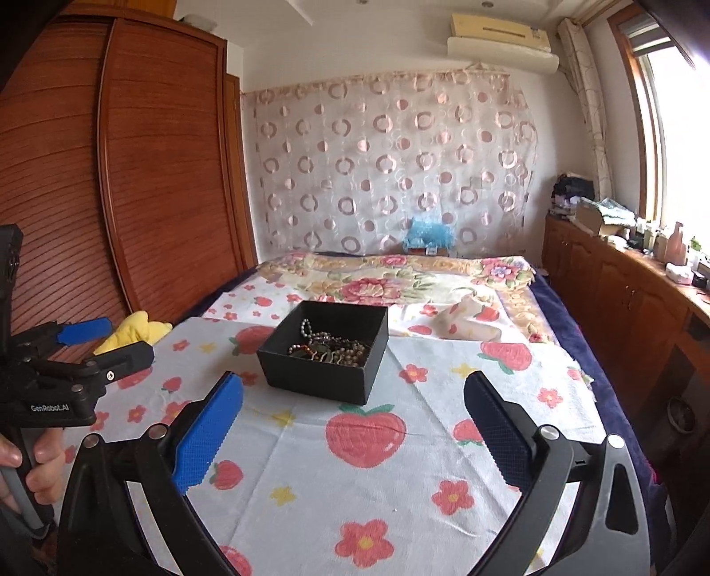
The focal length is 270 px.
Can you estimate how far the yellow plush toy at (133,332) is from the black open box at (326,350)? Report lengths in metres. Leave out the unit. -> 0.556
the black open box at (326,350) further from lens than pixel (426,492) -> yes
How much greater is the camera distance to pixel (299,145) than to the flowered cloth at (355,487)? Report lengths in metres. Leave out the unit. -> 1.722
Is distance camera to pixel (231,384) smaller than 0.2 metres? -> yes
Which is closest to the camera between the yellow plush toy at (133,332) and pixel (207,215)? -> yellow plush toy at (133,332)
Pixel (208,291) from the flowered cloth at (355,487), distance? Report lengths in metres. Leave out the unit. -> 1.197
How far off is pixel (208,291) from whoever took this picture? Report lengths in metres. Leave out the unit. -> 1.157
